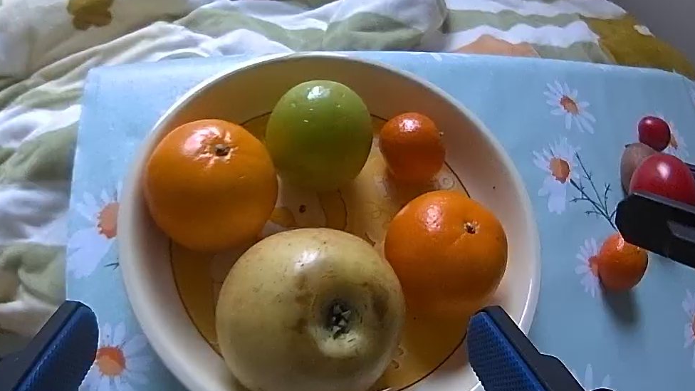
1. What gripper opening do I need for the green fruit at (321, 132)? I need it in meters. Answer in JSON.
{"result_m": 0.049}
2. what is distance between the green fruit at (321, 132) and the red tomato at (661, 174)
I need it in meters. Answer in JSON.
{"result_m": 0.142}
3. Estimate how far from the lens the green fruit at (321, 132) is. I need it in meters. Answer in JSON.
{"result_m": 0.192}
